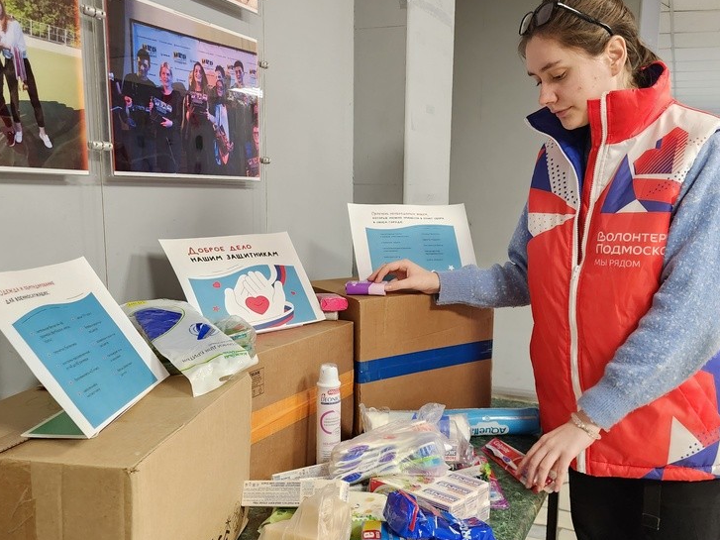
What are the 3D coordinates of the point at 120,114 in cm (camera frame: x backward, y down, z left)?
(-108, -28, 44)

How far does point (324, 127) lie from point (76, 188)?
88cm

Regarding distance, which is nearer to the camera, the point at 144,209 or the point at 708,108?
the point at 144,209

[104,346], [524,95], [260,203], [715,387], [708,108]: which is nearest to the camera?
[104,346]

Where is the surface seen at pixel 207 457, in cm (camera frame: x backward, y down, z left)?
(-73, 23, 19)

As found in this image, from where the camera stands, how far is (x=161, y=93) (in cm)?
117

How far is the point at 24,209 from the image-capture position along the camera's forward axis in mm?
937

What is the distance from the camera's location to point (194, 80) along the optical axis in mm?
1240

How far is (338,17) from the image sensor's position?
5.95 feet

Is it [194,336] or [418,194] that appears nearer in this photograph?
[194,336]

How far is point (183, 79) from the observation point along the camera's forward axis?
121cm

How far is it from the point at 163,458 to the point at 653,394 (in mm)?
727

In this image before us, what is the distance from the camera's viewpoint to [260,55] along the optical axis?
1.48m

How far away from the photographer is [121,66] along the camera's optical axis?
1073 millimetres

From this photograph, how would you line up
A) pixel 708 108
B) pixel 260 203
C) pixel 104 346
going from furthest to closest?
pixel 708 108 > pixel 260 203 > pixel 104 346

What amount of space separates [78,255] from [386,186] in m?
1.09

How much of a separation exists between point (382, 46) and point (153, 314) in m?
1.30

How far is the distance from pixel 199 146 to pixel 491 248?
292 centimetres

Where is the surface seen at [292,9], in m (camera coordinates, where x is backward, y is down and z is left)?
(-1.58, -0.70, 0.18)

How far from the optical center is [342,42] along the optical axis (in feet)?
6.03

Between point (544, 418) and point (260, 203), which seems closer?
point (544, 418)

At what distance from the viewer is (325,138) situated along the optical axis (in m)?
1.78

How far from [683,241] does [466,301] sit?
467mm
